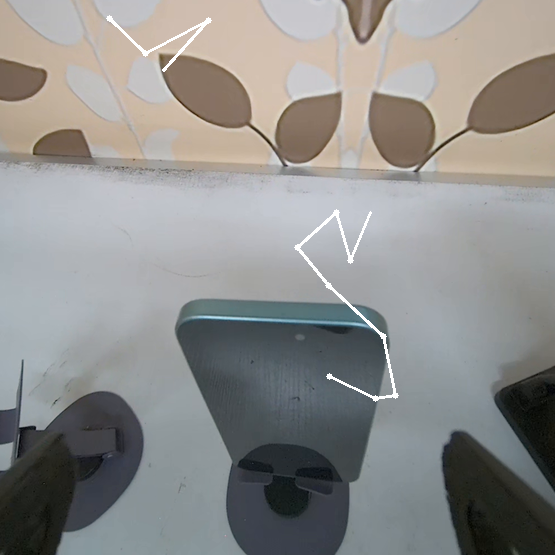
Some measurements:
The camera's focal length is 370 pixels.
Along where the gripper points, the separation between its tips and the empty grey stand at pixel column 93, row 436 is 11.9 centimeters.
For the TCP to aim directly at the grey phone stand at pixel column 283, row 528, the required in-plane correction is 1.8 centimeters right and 18.0 centimeters down.
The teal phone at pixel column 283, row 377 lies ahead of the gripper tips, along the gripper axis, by 4.0 centimeters.
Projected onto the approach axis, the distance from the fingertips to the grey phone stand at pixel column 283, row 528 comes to 7.7 centimeters.
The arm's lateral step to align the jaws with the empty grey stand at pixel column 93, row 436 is 11.7 centimeters left.
